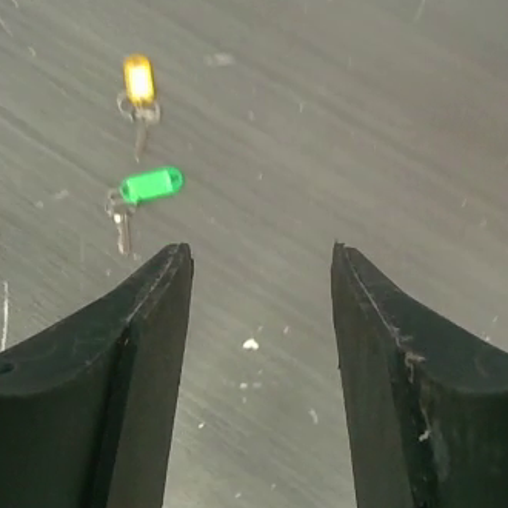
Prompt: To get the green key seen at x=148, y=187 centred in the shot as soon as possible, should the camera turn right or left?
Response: Left

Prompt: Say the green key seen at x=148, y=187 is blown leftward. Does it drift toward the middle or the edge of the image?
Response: The edge

